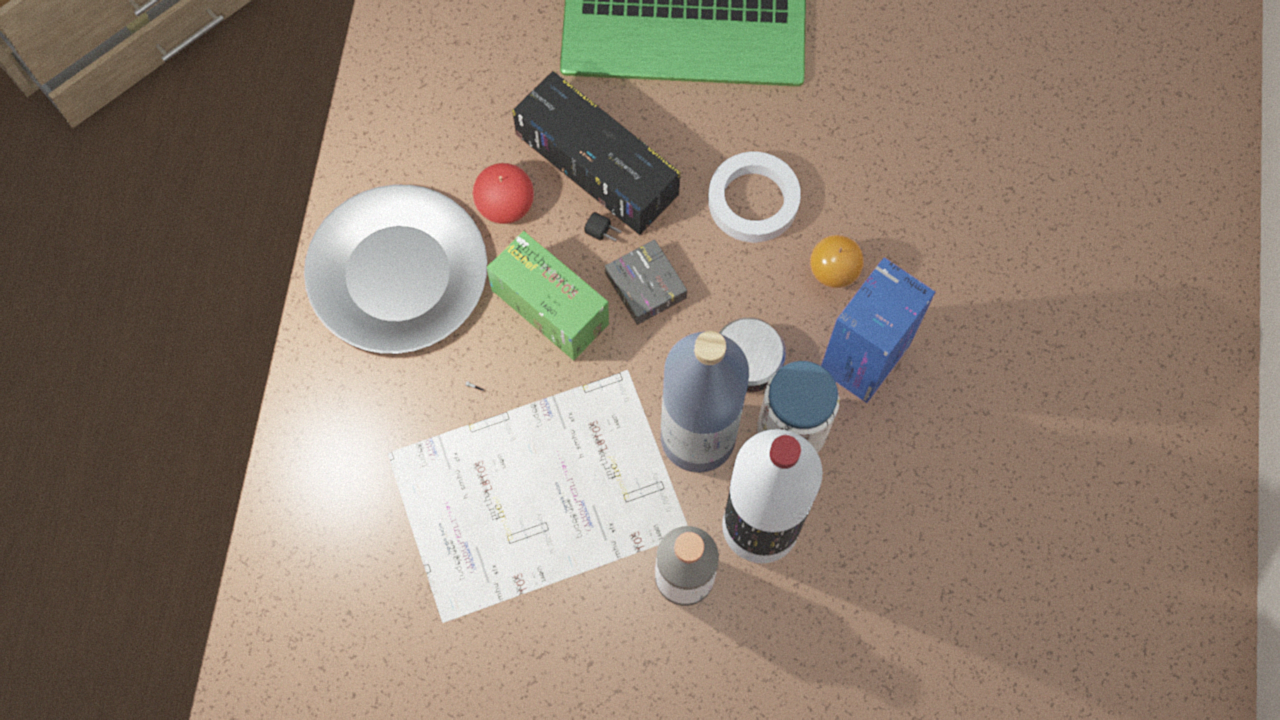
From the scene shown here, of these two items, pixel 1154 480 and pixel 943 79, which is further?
pixel 943 79

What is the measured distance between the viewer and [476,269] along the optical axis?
1.892m

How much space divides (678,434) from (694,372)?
15.2 centimetres

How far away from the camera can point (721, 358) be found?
1554 millimetres

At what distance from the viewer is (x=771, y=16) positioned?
2014mm

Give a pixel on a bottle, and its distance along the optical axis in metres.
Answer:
[686, 565], 1.654 metres

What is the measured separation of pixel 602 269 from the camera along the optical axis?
191.1 centimetres

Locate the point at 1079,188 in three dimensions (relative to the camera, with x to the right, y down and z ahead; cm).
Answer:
(54.3, -21.2, 194.9)

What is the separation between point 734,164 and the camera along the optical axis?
1.932m

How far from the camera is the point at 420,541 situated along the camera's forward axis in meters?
1.798

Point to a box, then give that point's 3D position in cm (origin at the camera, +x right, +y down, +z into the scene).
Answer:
(596, 152), at (-5.2, -24.9, 189.0)

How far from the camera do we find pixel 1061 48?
2015 millimetres

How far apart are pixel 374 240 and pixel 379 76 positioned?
0.228 meters

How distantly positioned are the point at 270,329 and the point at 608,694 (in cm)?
128.2

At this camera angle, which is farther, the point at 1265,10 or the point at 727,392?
the point at 1265,10

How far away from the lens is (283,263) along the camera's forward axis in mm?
2825

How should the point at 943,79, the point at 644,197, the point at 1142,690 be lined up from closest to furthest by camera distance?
1. the point at 1142,690
2. the point at 644,197
3. the point at 943,79

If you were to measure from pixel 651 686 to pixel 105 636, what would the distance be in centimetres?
124.3

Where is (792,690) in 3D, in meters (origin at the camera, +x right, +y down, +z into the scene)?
(0.169, 0.366, 1.744)
